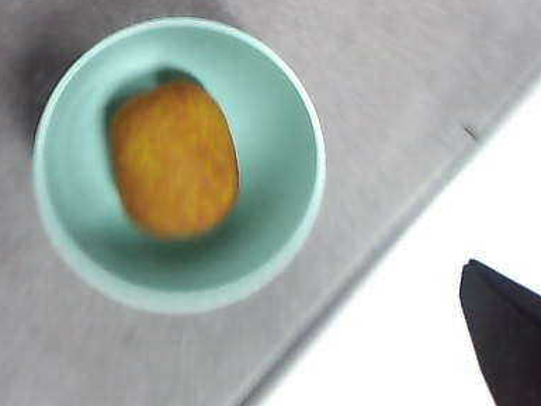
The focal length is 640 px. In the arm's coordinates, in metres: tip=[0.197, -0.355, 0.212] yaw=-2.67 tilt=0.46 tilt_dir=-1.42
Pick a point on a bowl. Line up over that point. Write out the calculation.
Bowl: at (69, 211)
Going straight down, the gripper lands at: (174, 222)
Error right in the picture: about -0.044 m
Error up in the picture: about 0.006 m
Picture right, in the arm's axes = (cos(yaw), sin(yaw)) = (cos(-2.67), sin(-2.67)) = (-0.891, -0.454)
Picture up, in the arm's axes = (-sin(yaw), cos(yaw)) = (0.454, -0.891)
Move = error right * picture right + error up * picture up = -0.044 * (-0.891, -0.454) + 0.006 * (0.454, -0.891) = (0.042, 0.015) m
Target = tip + move = (0.197, -0.355) + (0.042, 0.015) = (0.239, -0.340) m
Distance to move = sqrt(0.042^2 + 0.015^2) = 0.045 m
Lined up to begin with (within 0.02 m)? 0.045 >= 0.02, so no
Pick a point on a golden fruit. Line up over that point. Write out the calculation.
Golden fruit: at (173, 158)
Going straight down, the gripper lands at: (174, 222)
Error right in the picture: about -0.001 m
Error up in the picture: about 0.029 m
Picture right, in the arm's axes = (cos(yaw), sin(yaw)) = (cos(-2.67), sin(-2.67)) = (-0.891, -0.454)
Picture up, in the arm's axes = (-sin(yaw), cos(yaw)) = (0.454, -0.891)
Move = error right * picture right + error up * picture up = -0.001 * (-0.891, -0.454) + 0.029 * (0.454, -0.891) = (0.014, -0.025) m
Target = tip + move = (0.197, -0.355) + (0.014, -0.025) = (0.211, -0.380) m
Distance to move = sqrt(0.014^2 + (-0.025)^2) = 0.029 m
Lined up to begin with (within 0.02 m)? 0.029 >= 0.02, so no
